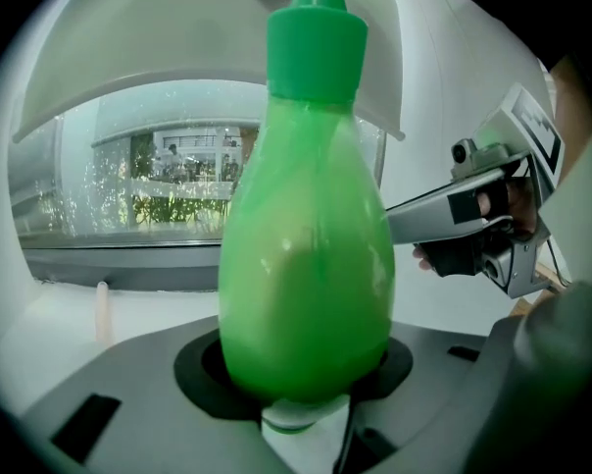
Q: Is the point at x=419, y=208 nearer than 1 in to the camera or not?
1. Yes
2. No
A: 2. No
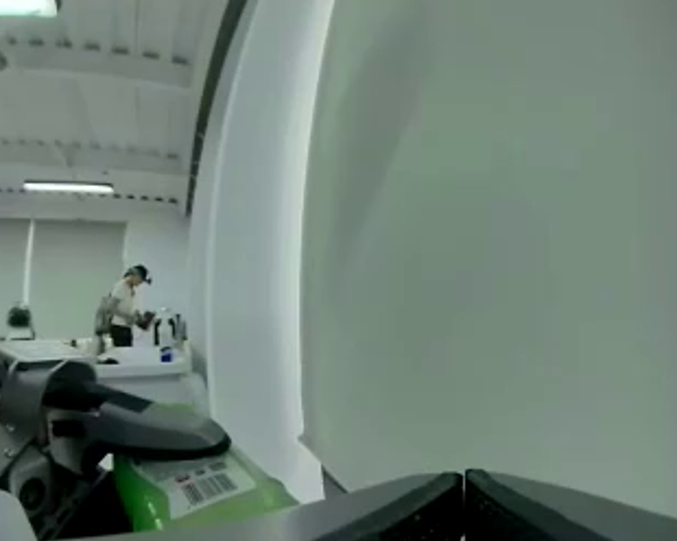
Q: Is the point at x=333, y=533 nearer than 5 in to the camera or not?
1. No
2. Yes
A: 2. Yes
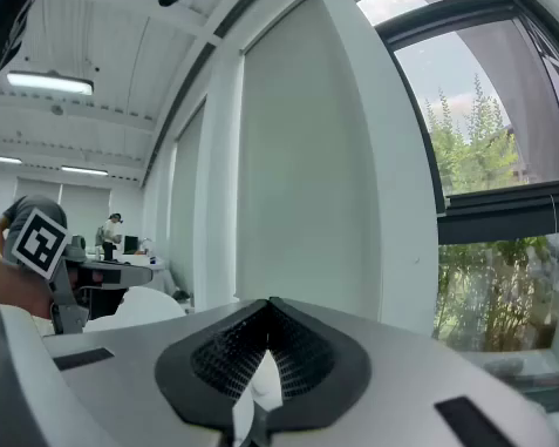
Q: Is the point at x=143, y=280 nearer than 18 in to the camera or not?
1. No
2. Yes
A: 2. Yes
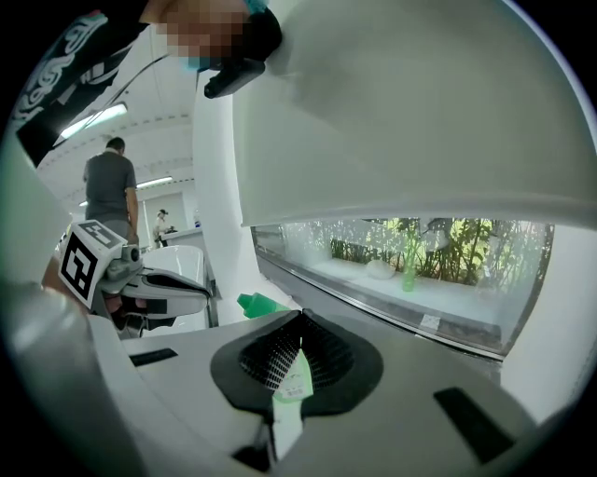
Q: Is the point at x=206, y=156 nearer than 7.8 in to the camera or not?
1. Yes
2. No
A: 2. No
